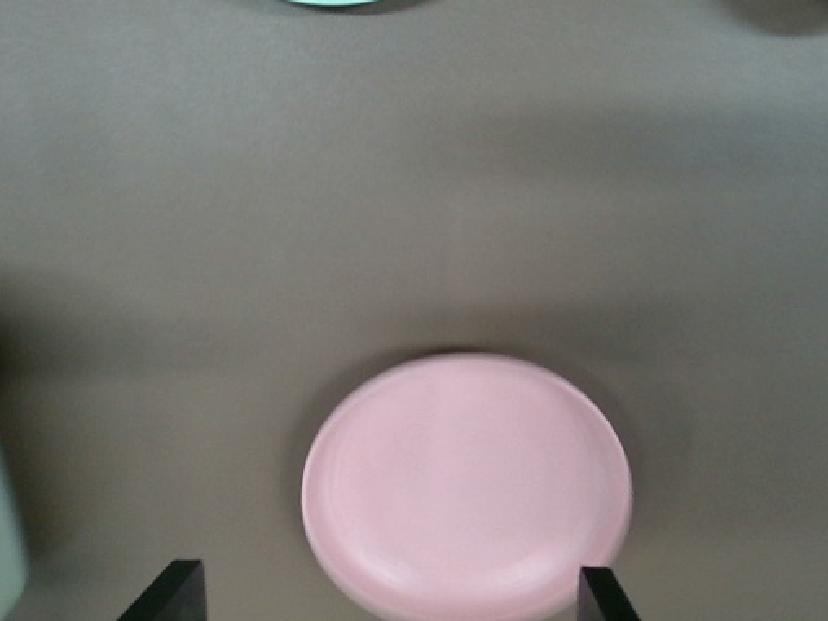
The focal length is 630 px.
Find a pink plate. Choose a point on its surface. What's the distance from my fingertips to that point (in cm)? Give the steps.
Where the fingertips would meet: at (392, 599), depth ≈ 16.4 cm
Pink plate: at (468, 476), depth ≈ 39.8 cm
Forward = object depth − fingertip depth = 39.8 − 16.4 = 23.4 cm
Right of the fingertips ≈ 3.3 cm
Down from the fingertips ≈ 1.1 cm
Total distance = √(forward² + right² + down²) = √(23.4² + 3.3² + 1.1²) = 23.7 cm
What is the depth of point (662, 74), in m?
0.311
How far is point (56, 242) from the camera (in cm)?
33.8
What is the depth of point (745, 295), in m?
0.357
